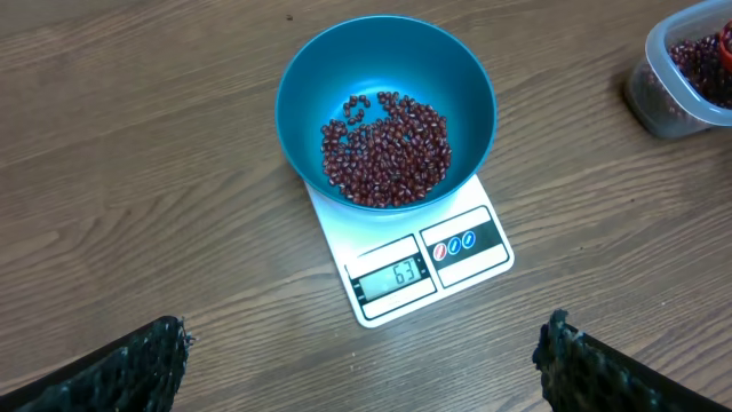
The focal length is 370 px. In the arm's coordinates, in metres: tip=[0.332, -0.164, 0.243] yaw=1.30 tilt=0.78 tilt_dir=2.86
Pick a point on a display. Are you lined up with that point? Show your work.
Display: pixel (394, 278)
Where the gripper would land if lowered vertically: (362, 333)
Gap right in the image: about 0.028 m
Gap up in the image: about 0.046 m
Image right, in the arm's axes = (cos(yaw), sin(yaw)) = (cos(1.30), sin(1.30)) = (0.267, 0.964)
Image up, in the arm's axes = (-sin(yaw), cos(yaw)) = (-0.964, 0.267)
Move = gap right * image right + gap up * image up = 0.028 * (0.267, 0.964) + 0.046 * (-0.964, 0.267) = (-0.037, 0.039) m
New position = tip + move = (0.332, -0.164) + (-0.037, 0.039) = (0.295, -0.125) m
Length of the move = sqrt((-0.037)^2 + 0.039^2) = 0.054 m
Lined up (within 0.02 m)? 0.054 >= 0.02, so no
